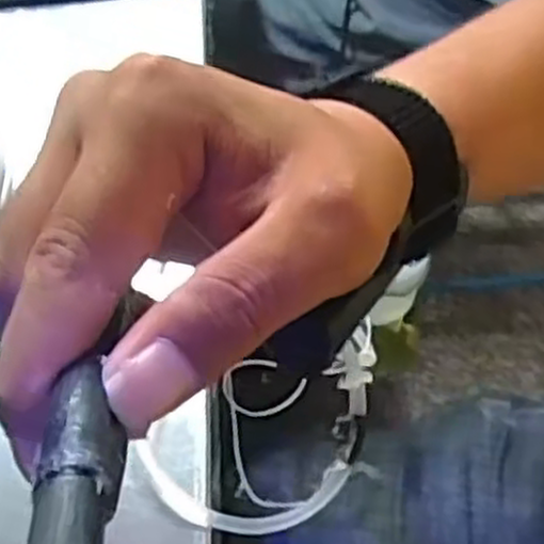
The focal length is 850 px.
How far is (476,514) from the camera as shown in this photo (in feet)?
1.575

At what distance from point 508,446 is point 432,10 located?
409 mm

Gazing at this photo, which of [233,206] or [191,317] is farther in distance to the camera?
[233,206]

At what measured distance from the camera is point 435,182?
254 millimetres

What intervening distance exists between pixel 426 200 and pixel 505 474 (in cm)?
28.6

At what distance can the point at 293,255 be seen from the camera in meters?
0.179

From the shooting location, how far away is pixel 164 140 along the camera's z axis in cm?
18.7

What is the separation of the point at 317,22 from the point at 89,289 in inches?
25.17

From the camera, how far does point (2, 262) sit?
19.1 cm

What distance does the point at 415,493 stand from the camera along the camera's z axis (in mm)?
498

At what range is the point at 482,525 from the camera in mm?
475

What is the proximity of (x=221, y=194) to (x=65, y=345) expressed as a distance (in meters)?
0.050

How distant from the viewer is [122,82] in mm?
189

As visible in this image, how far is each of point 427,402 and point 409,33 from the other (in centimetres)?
58.5

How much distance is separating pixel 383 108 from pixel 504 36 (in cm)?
5.8

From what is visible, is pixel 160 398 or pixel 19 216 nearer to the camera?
pixel 160 398

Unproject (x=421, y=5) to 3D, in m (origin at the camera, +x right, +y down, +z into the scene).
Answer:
(0.132, -0.235, 0.739)

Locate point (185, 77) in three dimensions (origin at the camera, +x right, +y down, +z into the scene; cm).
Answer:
(-2.0, -4.5, 19.3)

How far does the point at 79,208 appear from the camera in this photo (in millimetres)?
181

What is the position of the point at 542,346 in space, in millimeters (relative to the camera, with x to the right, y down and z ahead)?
(378, 102, 1208)
